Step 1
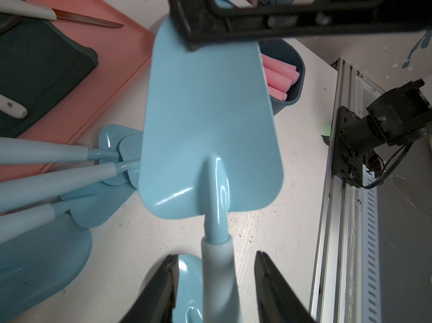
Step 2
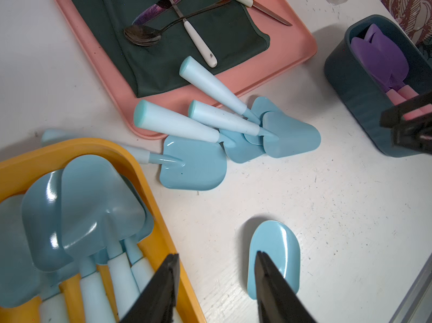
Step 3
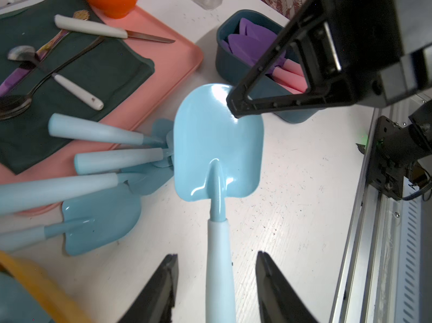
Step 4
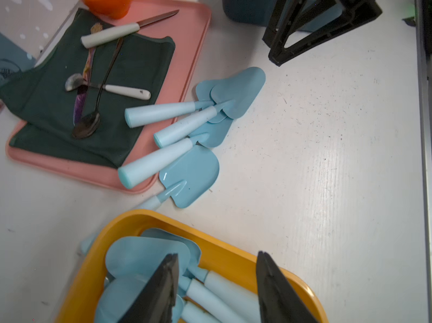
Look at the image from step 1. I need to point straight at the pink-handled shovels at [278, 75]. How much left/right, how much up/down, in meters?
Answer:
right by 0.114 m, then up by 0.062 m
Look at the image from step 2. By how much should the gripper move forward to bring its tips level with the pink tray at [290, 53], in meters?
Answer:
0.333 m
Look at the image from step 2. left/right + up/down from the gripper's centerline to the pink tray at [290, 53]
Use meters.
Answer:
right by 0.139 m, then up by 0.098 m
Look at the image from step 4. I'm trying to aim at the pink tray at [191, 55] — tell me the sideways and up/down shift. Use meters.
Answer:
left by 0.050 m, then up by 0.094 m
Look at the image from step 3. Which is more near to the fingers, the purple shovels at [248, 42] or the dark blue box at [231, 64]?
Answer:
the dark blue box
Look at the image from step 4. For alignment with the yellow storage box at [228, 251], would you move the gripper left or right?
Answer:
right
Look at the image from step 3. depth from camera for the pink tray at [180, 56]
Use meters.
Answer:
0.374 m
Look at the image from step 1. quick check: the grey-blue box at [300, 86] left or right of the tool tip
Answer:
right
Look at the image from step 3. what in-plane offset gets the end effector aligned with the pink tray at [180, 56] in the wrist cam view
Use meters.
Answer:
left by 0.076 m, then up by 0.094 m
